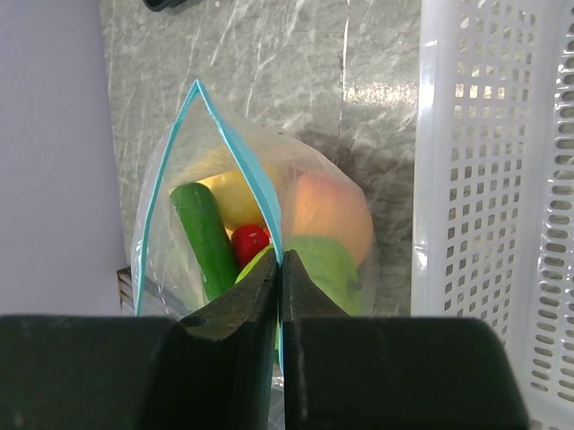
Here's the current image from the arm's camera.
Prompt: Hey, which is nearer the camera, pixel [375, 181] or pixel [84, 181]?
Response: pixel [375, 181]

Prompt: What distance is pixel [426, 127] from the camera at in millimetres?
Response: 172 millimetres

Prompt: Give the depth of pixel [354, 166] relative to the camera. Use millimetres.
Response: 323 millimetres

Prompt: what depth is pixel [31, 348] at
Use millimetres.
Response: 32 millimetres

